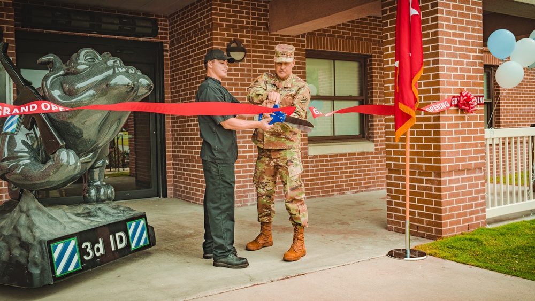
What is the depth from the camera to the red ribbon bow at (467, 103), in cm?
511.3
